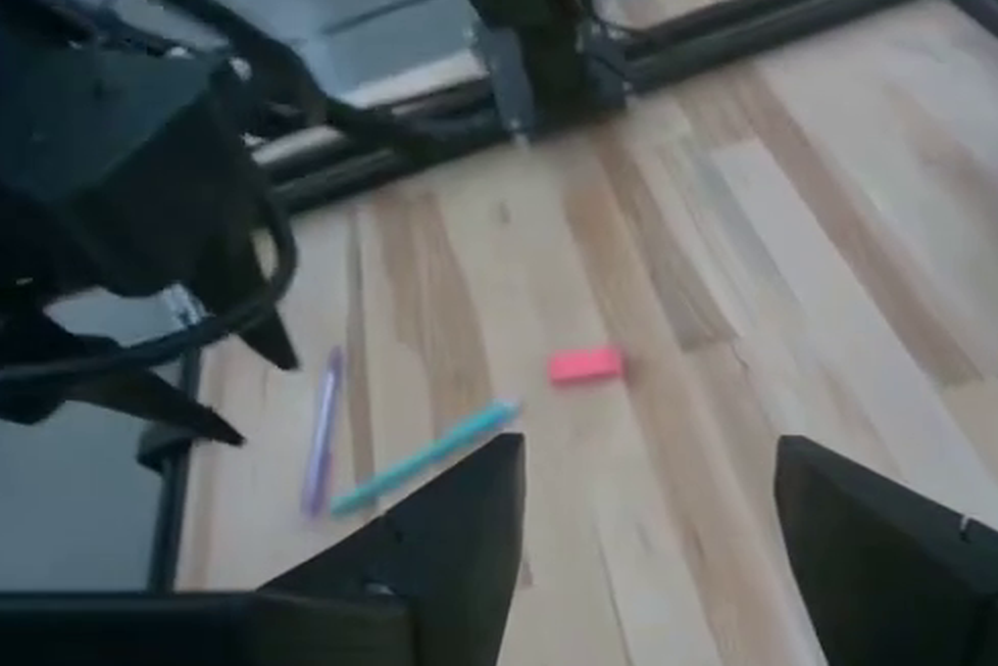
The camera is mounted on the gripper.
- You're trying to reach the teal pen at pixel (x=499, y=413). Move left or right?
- left
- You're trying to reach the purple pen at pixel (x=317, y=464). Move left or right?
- left
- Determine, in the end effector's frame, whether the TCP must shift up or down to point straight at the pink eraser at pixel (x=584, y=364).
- down
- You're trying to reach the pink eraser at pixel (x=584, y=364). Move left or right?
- left
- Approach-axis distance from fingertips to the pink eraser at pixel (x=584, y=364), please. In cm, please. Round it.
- 33 cm
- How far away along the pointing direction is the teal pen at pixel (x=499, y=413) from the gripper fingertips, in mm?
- 309 mm
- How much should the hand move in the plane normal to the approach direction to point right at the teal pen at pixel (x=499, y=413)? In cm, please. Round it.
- 7 cm left; 15 cm down
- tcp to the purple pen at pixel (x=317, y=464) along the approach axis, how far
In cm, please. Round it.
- 30 cm
